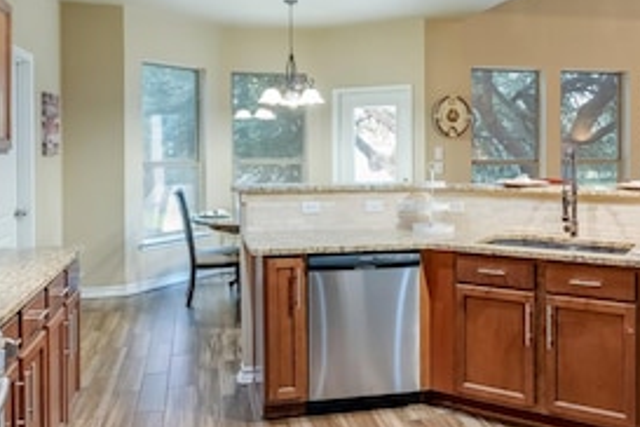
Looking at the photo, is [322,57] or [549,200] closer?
[549,200]

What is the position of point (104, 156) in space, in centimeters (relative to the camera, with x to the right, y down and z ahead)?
(-190, -54, 589)

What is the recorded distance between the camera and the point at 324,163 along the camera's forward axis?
7.17 meters

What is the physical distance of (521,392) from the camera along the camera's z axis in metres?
3.26

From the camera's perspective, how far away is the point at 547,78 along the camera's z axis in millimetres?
6667

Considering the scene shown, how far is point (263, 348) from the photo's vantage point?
11.4ft

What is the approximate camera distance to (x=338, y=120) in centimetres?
705

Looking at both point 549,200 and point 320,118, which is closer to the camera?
point 549,200

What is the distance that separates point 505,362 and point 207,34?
481 cm

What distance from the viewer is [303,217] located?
3982 millimetres

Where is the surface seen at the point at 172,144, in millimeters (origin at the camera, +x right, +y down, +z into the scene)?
(-1473, -723, 6637)

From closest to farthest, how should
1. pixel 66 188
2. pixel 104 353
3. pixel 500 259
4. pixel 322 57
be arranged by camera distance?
pixel 500 259 → pixel 104 353 → pixel 66 188 → pixel 322 57

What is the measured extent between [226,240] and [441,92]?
105 inches

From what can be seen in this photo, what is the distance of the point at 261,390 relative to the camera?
3667mm

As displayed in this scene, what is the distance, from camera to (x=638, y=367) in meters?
2.92

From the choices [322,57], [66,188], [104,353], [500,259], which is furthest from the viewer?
[322,57]

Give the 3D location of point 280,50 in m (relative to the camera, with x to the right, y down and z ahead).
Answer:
(-0.42, -1.80, 7.02)

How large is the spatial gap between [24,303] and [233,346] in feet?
7.98

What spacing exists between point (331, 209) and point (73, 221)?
2.87 m

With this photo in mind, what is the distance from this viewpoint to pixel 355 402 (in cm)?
356

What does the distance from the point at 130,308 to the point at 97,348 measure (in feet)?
3.57

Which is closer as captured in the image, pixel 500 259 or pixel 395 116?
pixel 500 259

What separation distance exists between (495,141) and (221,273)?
126 inches
